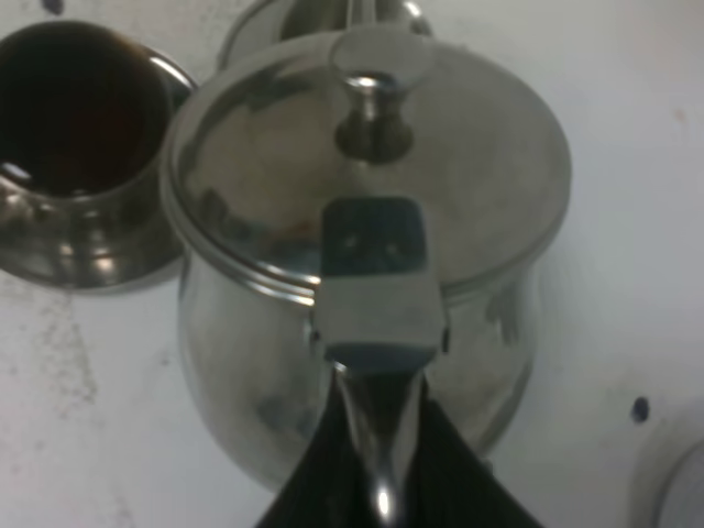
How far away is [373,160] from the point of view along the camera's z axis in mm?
133

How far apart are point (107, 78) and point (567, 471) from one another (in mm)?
210

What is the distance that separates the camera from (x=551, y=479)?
25.0 cm

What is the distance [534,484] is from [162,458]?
0.18 metres

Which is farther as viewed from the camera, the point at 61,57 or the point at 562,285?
the point at 562,285

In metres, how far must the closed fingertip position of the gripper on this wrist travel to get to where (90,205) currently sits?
0.12

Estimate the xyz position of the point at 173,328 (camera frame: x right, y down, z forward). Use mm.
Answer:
(-63, 22, 235)

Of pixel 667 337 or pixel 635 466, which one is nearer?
pixel 635 466

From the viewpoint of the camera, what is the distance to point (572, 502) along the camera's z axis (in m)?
0.25

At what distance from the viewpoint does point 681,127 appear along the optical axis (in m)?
0.31

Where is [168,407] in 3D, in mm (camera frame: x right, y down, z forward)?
(-63, 48, 227)

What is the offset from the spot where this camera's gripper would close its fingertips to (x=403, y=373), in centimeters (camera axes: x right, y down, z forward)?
(0.4, -1.6, -3.3)

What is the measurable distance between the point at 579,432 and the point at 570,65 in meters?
0.16

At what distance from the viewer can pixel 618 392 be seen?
0.872ft

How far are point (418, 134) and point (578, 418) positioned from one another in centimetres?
16.5

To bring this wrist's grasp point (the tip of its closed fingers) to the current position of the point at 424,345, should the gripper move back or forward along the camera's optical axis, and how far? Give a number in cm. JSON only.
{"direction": "back", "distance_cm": 3.2}

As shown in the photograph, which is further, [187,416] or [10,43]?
[187,416]

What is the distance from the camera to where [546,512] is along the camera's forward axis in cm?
24.6

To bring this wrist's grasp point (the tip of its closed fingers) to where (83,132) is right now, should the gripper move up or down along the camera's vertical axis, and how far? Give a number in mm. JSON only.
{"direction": "up", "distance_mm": 70}

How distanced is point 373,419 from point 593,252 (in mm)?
218

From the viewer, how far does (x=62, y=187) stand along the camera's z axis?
0.646 feet

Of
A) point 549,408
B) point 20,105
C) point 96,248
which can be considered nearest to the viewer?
point 20,105

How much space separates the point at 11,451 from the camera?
8.40 inches

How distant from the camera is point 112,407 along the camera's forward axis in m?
0.22

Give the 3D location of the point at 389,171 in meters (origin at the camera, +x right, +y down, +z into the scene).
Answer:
(0.007, -0.019, 0.132)

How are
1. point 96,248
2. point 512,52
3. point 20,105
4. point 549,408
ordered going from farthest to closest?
point 512,52
point 549,408
point 96,248
point 20,105
